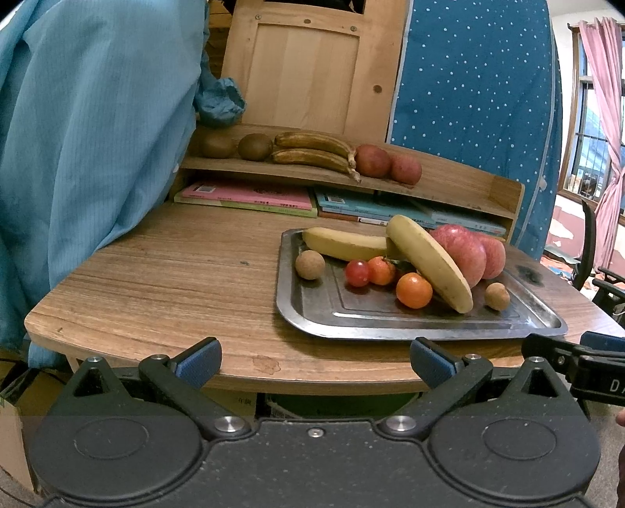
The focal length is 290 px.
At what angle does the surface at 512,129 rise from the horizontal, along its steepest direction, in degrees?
About 84 deg
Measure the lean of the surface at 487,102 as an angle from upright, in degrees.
About 8 deg
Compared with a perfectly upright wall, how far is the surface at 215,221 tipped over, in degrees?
About 90 deg
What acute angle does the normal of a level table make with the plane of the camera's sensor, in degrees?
About 23 deg
